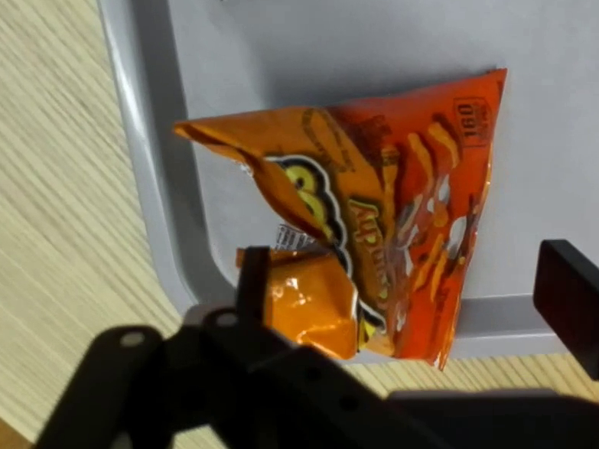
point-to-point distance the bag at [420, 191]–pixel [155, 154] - 9.9 centimetres
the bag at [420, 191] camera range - 17.0 centimetres
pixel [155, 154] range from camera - 20.7 centimetres
